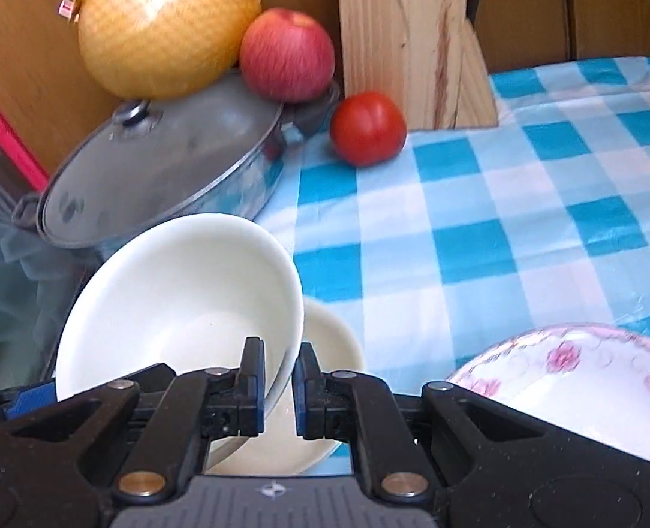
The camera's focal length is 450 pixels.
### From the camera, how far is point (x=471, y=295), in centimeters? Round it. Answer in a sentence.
The depth of point (x=471, y=295) is 29 cm.

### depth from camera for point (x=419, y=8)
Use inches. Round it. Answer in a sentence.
The depth of point (x=419, y=8) is 13 in.

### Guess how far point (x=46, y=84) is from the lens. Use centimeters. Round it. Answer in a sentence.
Measured from the camera, point (x=46, y=84) is 48 cm away.

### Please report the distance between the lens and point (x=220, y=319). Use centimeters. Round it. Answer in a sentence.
The camera is separated from point (x=220, y=319) by 18 cm.

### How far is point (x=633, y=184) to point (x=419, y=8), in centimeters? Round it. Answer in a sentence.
The vector from point (x=633, y=184) to point (x=419, y=8) has a length of 24 cm.

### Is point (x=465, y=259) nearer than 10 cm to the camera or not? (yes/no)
No.

